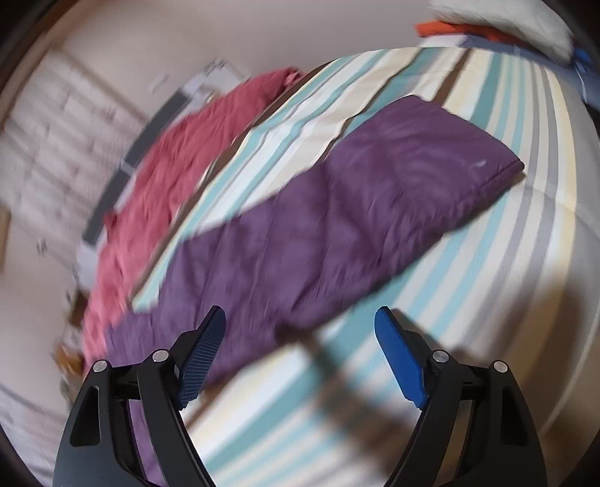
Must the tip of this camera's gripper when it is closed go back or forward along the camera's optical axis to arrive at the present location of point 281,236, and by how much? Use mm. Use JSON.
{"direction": "forward", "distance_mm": 42}

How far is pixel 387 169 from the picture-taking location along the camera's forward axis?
0.132m

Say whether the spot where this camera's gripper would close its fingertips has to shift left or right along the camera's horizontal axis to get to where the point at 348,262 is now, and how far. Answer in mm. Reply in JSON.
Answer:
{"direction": "right", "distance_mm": 26}

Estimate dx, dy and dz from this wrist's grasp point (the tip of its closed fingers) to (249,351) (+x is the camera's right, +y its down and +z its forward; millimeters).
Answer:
(-36, 32, 15)

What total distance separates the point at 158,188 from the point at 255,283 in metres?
0.775

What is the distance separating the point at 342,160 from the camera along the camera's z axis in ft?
0.534

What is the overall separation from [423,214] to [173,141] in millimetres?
1899

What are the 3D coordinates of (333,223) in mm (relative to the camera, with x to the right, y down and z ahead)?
(21, -17, 145)

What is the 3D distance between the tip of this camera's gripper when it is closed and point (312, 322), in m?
0.008

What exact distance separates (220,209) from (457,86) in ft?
1.087

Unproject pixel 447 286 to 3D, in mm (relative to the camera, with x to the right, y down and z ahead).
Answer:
(75, 18, 100)

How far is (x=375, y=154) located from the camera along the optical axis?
0.472 ft

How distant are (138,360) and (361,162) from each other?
34.4 cm

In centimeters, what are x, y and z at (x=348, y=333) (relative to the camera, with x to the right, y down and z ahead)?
(2.7, 4.6, 12.1)

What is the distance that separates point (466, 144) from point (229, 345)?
20.7cm

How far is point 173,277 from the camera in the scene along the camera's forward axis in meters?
0.204

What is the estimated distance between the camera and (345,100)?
249mm

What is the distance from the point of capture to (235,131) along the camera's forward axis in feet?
1.897

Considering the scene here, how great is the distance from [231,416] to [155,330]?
0.502 ft

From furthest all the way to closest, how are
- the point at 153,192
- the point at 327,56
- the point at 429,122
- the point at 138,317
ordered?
the point at 327,56 > the point at 153,192 > the point at 138,317 > the point at 429,122

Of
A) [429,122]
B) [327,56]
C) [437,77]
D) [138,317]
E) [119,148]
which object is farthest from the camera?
[119,148]

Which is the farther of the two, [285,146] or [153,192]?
[153,192]

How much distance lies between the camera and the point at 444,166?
10.8 cm

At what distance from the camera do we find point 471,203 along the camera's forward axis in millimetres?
96

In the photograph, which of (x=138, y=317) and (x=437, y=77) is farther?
(x=138, y=317)

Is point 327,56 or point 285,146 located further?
point 327,56

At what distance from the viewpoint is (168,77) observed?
1530mm
